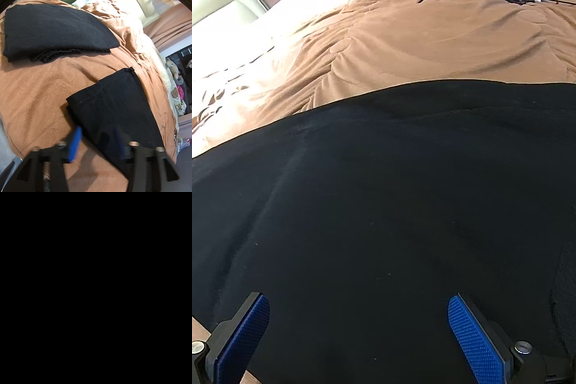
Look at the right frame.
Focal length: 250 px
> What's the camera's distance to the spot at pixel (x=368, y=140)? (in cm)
23.6 cm
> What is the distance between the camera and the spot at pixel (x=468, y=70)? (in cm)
30.8 cm
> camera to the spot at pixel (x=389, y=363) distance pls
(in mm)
121 mm
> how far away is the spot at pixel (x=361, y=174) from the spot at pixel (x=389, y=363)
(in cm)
14.2 cm
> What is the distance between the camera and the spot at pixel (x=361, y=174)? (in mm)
209 mm
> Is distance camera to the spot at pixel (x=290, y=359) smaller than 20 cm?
yes
